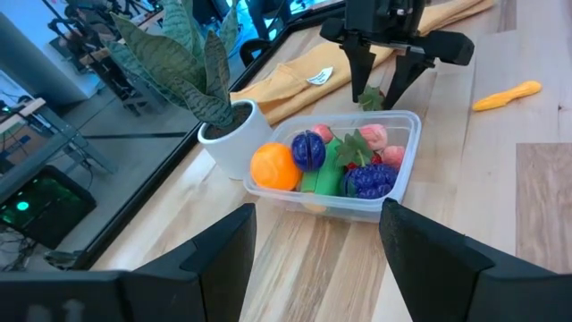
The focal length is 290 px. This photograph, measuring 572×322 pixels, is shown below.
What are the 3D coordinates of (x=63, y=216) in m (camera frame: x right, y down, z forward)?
(-1.912, 0.445, 2.423)

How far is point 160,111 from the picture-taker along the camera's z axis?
3.62 metres

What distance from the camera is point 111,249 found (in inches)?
17.15

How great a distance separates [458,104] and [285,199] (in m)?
0.24

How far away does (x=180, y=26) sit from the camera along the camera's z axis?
13.72 inches

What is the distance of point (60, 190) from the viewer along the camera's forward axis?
241.4cm

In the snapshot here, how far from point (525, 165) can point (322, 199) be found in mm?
184

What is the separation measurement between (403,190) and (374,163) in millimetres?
58

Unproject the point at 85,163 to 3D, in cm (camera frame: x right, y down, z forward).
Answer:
(-215.8, -1.1, 303.9)

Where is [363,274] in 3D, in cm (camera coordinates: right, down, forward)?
(6.5, 9.5, 25.1)

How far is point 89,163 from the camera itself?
3068 mm

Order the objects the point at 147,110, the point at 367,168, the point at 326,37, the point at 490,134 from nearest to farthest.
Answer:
1. the point at 367,168
2. the point at 490,134
3. the point at 326,37
4. the point at 147,110

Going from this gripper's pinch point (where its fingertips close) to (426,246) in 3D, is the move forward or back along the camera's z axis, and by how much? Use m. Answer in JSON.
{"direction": "back", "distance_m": 0.036}

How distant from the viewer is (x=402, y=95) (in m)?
0.40

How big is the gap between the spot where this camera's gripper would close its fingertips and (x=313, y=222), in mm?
209

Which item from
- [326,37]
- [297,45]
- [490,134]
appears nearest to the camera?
[490,134]

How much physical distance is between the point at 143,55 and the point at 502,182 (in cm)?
35.4

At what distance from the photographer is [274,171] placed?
0.965 feet

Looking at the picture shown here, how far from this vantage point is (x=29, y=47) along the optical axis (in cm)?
424.1

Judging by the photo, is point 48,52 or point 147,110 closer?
point 147,110

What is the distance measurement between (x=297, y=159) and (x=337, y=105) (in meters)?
0.20

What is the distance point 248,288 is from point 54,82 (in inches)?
229.22

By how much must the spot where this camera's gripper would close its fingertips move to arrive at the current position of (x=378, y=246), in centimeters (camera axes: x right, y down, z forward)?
(7.1, 5.6, 15.3)

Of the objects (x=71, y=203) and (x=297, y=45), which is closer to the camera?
(x=297, y=45)

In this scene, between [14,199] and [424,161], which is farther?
[14,199]

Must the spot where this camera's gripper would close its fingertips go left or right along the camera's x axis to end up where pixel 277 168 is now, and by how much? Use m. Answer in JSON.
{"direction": "left", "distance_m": 0.022}

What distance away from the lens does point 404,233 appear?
8.5cm
